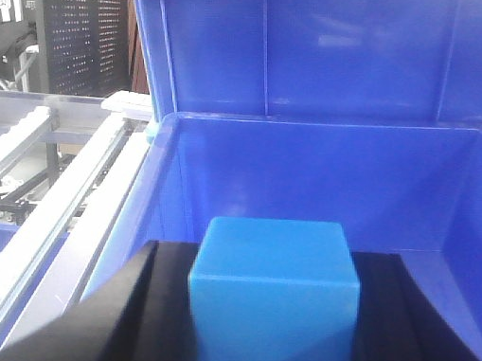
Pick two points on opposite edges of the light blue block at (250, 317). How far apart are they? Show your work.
Real span ≈ 3.2 cm
Opposite edges: (192, 314), (354, 325)
Span in pixels = √((354 − 192)² + (325 − 314)²) = 162 px
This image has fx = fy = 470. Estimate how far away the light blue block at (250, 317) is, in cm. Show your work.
Distance from the camera = focal length × real span ÷ span in pixels = 470 × 3.2 ÷ 162 = 9.3 cm
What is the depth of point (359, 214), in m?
0.54
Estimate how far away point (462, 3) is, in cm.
44.4
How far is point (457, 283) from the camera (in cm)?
51.3
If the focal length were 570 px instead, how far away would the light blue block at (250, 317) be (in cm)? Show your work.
Distance from the camera = focal length × real span ÷ span in pixels = 570 × 3.2 ÷ 162 = 11.3 cm
